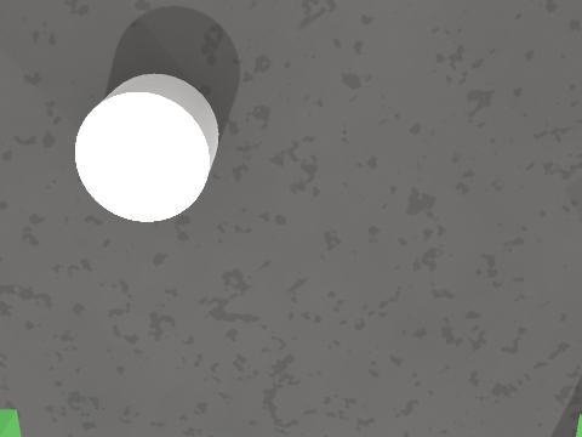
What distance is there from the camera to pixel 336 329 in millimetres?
262

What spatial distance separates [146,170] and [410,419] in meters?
0.136

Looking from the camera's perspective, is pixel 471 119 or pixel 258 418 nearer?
pixel 471 119

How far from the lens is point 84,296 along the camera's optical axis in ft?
0.846

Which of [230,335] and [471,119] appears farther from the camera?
[230,335]

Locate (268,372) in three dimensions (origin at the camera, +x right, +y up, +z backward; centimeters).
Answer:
(-0.8, -5.5, -26.8)

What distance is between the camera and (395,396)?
271 millimetres

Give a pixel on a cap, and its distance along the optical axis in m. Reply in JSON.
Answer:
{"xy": [148, 148], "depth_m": 0.210}

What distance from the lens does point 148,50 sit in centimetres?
22.7

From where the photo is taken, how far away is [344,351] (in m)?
0.265

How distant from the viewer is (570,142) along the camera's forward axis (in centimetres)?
23.7

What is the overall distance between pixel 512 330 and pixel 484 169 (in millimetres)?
60

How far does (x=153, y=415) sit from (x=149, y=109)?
12.4 centimetres

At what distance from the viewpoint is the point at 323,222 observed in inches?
9.73

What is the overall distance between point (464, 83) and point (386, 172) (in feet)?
0.119

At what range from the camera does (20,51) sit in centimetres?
22.7

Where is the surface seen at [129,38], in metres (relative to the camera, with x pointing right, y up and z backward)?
(-0.049, 0.054, -0.226)
